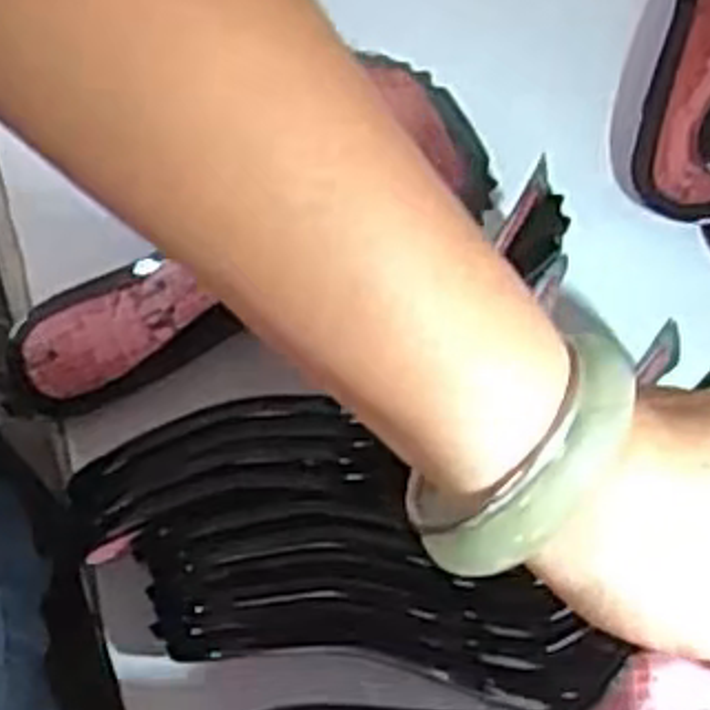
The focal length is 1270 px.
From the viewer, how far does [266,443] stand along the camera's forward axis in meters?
0.501

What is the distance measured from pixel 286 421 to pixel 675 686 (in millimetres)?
203

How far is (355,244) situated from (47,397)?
296 mm

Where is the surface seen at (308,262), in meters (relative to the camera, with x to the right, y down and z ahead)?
(-0.010, -0.021, 0.281)

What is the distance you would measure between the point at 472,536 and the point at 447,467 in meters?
0.023

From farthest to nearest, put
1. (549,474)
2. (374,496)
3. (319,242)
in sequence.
(374,496) → (549,474) → (319,242)

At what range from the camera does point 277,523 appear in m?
0.494

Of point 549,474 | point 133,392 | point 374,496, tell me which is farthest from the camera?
point 133,392

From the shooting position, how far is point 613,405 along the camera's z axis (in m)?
0.308

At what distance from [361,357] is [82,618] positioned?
0.280 metres

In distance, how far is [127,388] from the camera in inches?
21.49

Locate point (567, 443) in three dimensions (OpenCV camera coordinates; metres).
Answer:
(0.050, 0.021, 0.306)

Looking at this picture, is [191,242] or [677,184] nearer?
[191,242]

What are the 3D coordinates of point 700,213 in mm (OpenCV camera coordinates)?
(150, -62, 566)

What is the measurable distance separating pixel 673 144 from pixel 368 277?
0.324 meters

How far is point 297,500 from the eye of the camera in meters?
0.496

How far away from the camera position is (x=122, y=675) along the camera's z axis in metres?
0.529

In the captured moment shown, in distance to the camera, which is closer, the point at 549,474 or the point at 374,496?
the point at 549,474

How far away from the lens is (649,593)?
316 mm

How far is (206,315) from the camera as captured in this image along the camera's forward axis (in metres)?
0.530

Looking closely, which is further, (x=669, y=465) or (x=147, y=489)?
(x=147, y=489)

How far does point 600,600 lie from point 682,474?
0.120 feet

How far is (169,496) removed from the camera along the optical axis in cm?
49.7
